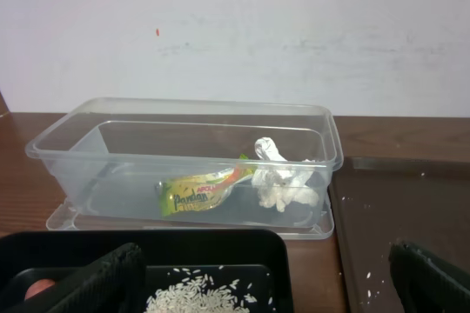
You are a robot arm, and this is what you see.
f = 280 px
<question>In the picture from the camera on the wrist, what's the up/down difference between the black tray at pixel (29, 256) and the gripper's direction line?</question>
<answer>That's 13.4 cm down, gripper frame.</answer>
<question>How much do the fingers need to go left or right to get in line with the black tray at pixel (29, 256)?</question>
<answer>Maybe 22.9 cm to the left.</answer>
